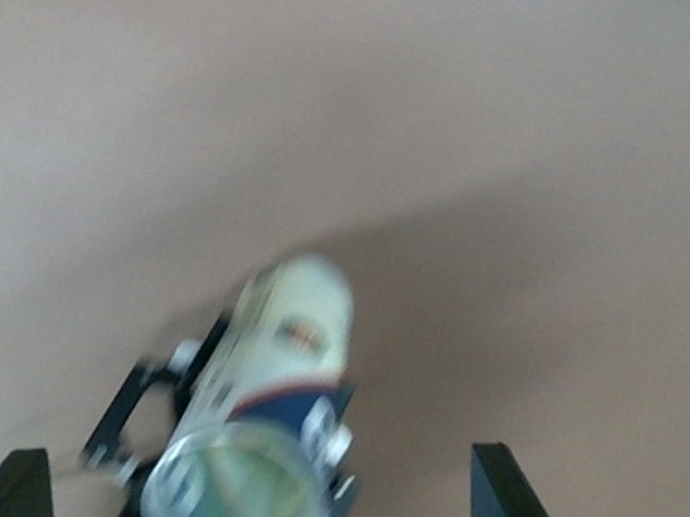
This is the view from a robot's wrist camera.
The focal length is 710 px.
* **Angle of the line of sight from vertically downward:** 22°
